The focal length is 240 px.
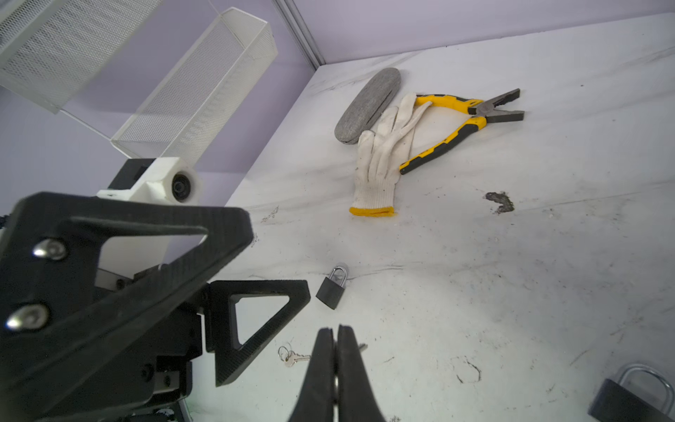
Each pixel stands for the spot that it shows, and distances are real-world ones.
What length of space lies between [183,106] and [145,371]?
0.502m

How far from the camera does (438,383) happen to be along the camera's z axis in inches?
8.74

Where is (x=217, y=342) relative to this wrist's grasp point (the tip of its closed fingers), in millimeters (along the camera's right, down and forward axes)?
(-80, 40, 70)

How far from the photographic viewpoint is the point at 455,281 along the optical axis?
255 millimetres

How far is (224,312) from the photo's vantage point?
17.3 centimetres

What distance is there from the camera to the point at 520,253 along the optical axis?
23.8 cm

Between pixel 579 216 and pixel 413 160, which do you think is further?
pixel 413 160

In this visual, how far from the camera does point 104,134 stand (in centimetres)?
42.7

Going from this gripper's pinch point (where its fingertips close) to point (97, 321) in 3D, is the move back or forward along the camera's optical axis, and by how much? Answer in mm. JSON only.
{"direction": "back", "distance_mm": 29}

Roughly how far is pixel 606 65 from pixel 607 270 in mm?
238

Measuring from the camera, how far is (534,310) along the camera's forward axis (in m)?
0.213

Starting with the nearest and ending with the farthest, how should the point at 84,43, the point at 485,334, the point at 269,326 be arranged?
the point at 269,326, the point at 485,334, the point at 84,43

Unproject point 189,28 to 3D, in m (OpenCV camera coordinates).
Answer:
(-0.287, -0.328, 0.473)

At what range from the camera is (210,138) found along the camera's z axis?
1.446 feet

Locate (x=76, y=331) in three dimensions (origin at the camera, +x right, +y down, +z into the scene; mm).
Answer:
(-69, 32, 63)

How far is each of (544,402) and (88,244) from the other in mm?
303

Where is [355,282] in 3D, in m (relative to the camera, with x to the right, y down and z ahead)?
(0.029, 0.096, 0.311)

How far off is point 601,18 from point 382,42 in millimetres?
356

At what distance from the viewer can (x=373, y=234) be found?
1.088 feet

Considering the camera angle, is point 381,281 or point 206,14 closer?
point 381,281

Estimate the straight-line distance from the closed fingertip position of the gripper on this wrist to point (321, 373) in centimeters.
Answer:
2.5

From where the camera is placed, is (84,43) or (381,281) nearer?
(381,281)

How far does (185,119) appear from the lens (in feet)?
1.607

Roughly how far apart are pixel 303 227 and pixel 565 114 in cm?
37.4

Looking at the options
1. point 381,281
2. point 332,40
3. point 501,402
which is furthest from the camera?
point 332,40

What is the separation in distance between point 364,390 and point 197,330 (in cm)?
14.6

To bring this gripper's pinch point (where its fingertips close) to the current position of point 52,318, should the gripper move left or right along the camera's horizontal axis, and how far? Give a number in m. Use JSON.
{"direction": "left", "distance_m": 0.082}
